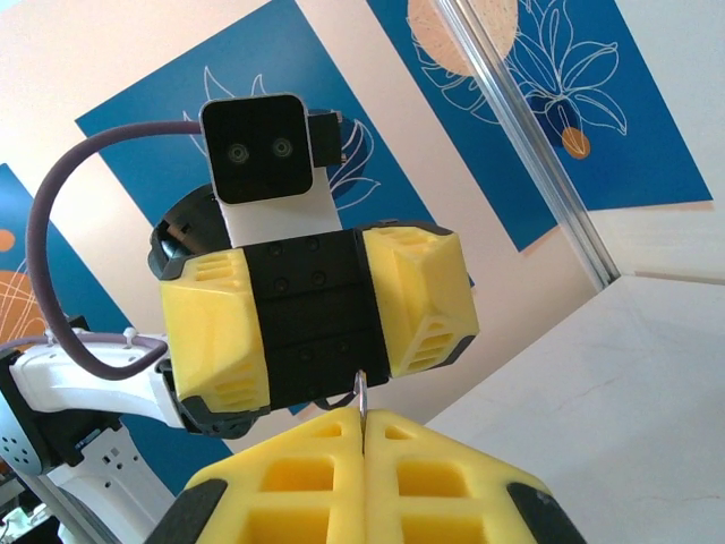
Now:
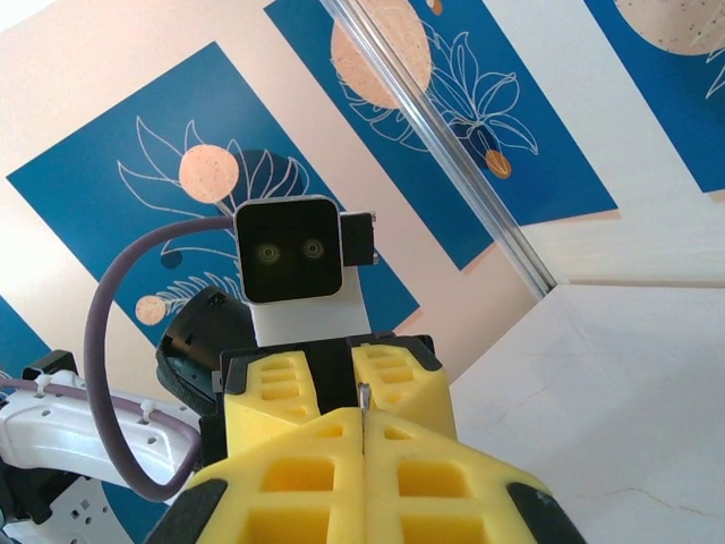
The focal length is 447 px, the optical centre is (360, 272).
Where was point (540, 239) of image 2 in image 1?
[610, 227]
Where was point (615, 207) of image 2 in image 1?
[709, 198]
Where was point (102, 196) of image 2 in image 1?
[166, 147]
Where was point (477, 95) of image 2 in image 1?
[565, 66]
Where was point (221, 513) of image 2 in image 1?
on the gripper
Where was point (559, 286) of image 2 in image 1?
[622, 277]
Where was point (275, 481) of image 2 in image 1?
on the gripper
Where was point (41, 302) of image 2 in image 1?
[102, 248]
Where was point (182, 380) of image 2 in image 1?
moved
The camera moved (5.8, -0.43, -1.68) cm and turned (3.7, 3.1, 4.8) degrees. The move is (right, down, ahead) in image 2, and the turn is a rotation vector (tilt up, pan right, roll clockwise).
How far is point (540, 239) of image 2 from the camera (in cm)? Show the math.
Match in image 1: (610, 227)
Lens distortion: small
Without the rotation = (610, 227) rotated by (-3.7, -3.1, -4.8) degrees = (575, 238)
Parallax in x = 575 - 540 = 35 px
Pixels from centre = 575 - 360 = 215 px
Depth = (focal length * move right - pixels from centre * move ahead) / parallax = (447 * 5.8 - 215 * (-1.68)) / 35 = (2592.6 - (-361.2)) / 35 = 2953.8 / 35 = 84.4 cm
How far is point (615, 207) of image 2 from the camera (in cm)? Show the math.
Match in image 1: (709, 198)
Lens distortion: small
Without the rotation = (709, 198) rotated by (-3.7, -3.1, -4.8) degrees = (663, 203)
Parallax in x = 663 - 615 = 48 px
Pixels from centre = 663 - 360 = 303 px
Depth = (focal length * move right - pixels from centre * move ahead) / parallax = (447 * 5.8 - 303 * (-1.68)) / 48 = (2592.6 - (-509.04)) / 48 = 3101.64 / 48 = 64.6 cm
